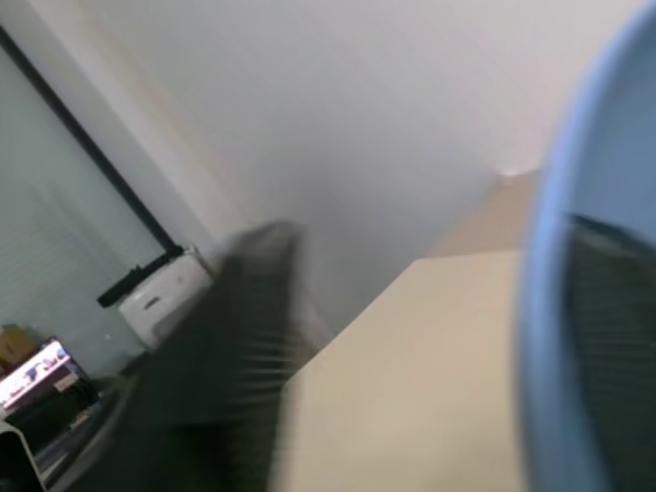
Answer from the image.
| farther object (the point at (558, 385) | the point at (426, 119)) | the point at (426, 119) |
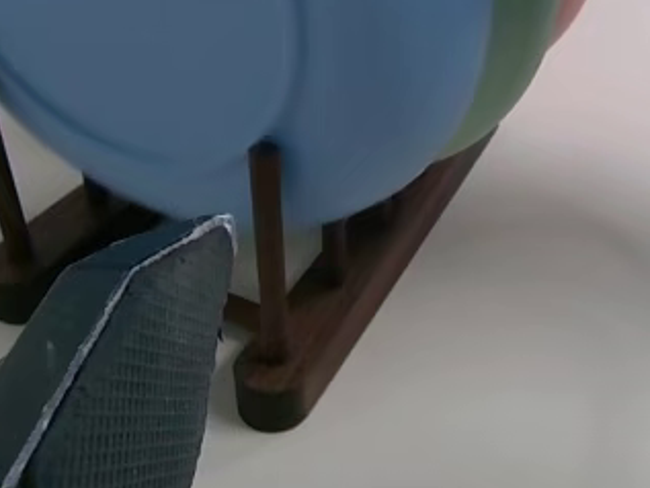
| farther object (the point at (93, 111) | the point at (199, 347)) | the point at (93, 111) |
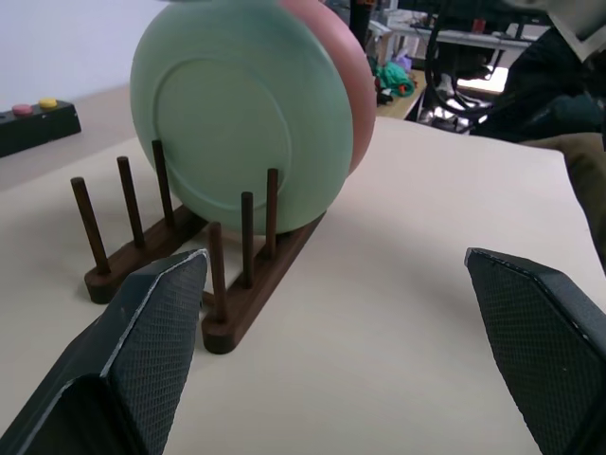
| farther object (the point at (291, 43) | the point at (144, 355)) | the point at (291, 43) |
